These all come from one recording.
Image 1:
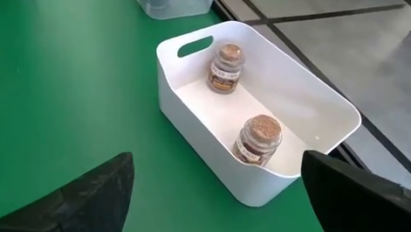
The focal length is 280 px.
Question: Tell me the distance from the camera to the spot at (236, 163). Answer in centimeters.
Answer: About 25.4cm

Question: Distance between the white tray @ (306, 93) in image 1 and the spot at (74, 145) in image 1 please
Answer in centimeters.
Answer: About 26.5cm

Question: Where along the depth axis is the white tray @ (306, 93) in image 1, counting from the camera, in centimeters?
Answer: About 33.4cm

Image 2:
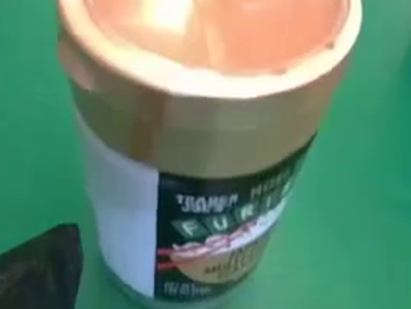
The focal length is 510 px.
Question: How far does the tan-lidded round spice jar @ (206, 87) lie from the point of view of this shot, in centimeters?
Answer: About 8.1cm

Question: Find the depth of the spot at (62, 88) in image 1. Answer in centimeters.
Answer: About 34.3cm

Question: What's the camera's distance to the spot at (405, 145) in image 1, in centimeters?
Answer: About 169.7cm

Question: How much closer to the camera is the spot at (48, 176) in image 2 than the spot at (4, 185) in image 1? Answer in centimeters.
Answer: 5.6cm

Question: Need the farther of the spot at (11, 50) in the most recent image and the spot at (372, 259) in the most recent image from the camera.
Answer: The spot at (11, 50) in the most recent image

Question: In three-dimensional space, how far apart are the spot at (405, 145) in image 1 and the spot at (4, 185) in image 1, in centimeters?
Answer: About 197.3cm

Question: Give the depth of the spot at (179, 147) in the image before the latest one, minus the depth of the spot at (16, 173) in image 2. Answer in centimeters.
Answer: 12.6cm

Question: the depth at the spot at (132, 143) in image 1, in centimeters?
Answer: About 31.0cm

